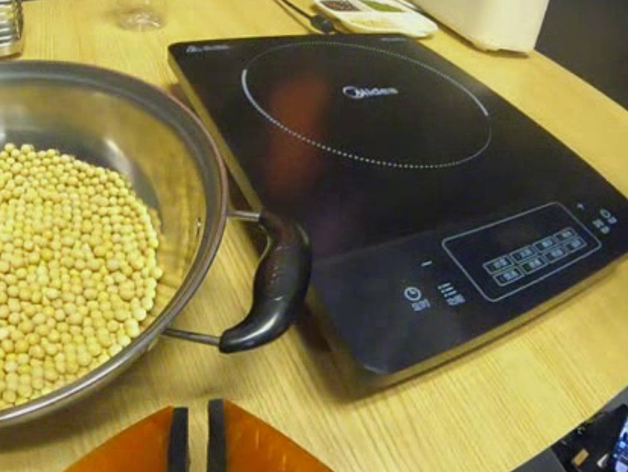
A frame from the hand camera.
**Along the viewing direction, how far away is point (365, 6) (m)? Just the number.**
0.610

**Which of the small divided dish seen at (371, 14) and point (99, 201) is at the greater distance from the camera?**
small divided dish seen at (371, 14)

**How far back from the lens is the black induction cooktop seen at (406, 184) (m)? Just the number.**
0.280

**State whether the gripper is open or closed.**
Slightly open, with a narrow gap

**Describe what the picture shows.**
A metal pan of dry, pale yellow beans sits beside a black Midea induction cooktop on a light wooden table, with orange gripper fingers at the bottom and a few other items behind.

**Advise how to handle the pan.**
Grip it firmly by its black handle and keep it level so the contents don't spill.

